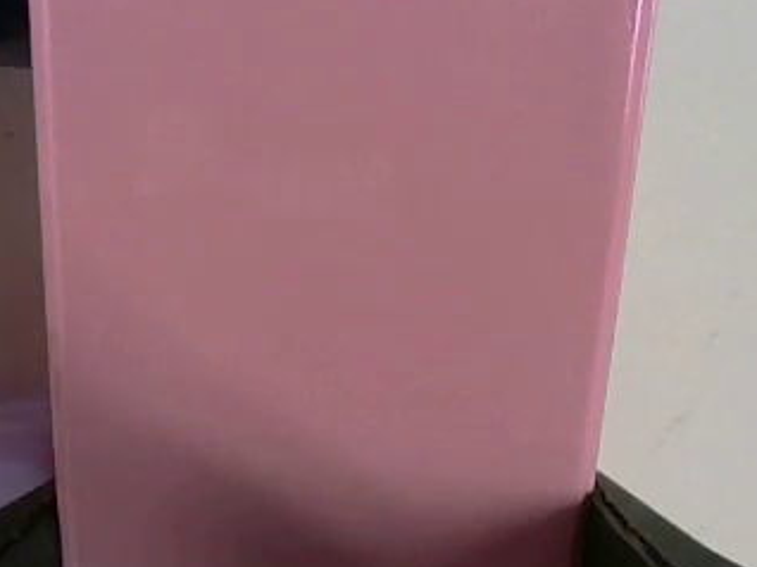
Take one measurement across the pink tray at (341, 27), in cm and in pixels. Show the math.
True span ≈ 6.8 cm
Opposite edges: (53, 371), (605, 371)
Span in the image = 605 − 53 = 552 px
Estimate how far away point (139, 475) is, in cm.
11.5
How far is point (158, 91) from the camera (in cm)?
10.2
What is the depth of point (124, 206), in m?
0.105
